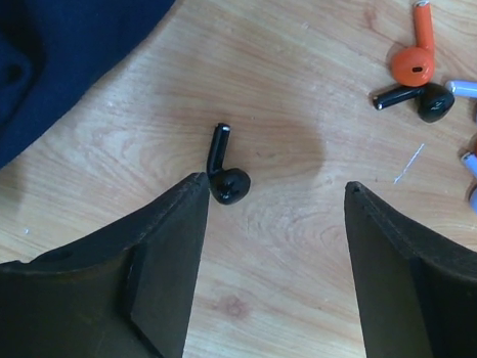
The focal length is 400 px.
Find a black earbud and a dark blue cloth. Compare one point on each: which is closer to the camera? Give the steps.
Black earbud: at (229, 183), depth ≈ 15.9 cm
Dark blue cloth: at (47, 2), depth ≈ 10.6 cm
Depths: 10.6 < 15.9
Closer to the camera: dark blue cloth
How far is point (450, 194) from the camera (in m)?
0.19
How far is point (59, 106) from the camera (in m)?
0.12
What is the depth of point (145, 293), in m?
0.08
